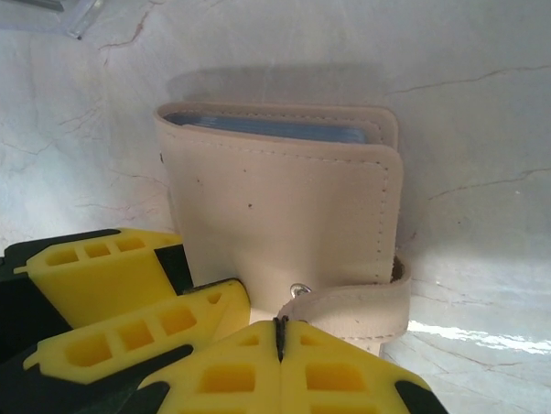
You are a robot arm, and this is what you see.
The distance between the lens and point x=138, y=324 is 10.1 cm.
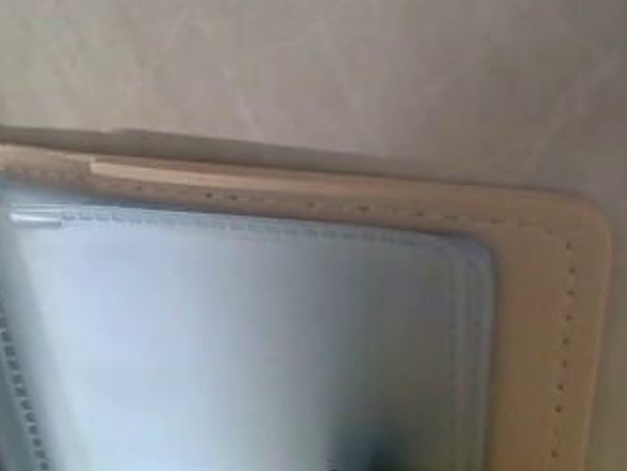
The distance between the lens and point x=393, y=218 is 7.9 cm.
